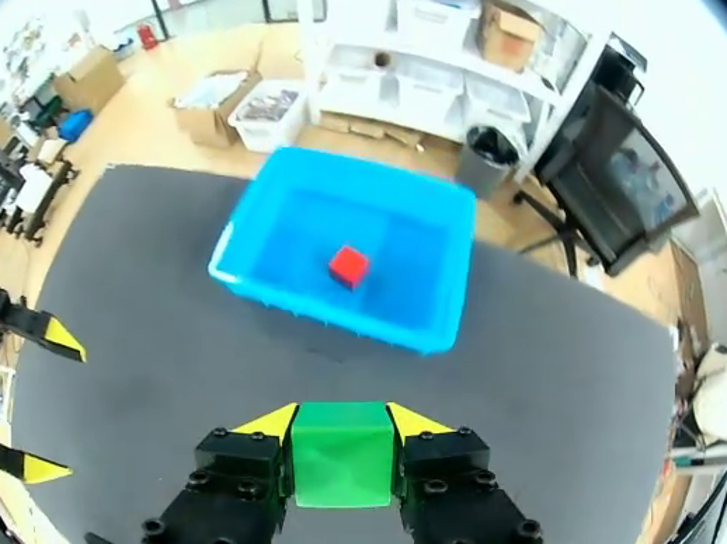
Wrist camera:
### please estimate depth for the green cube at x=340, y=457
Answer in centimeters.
8.8

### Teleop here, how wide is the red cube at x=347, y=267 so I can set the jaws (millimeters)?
35

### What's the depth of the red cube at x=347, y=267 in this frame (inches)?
11.3

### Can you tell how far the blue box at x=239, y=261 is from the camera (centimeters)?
28.9

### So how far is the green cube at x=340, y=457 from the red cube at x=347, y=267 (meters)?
0.215

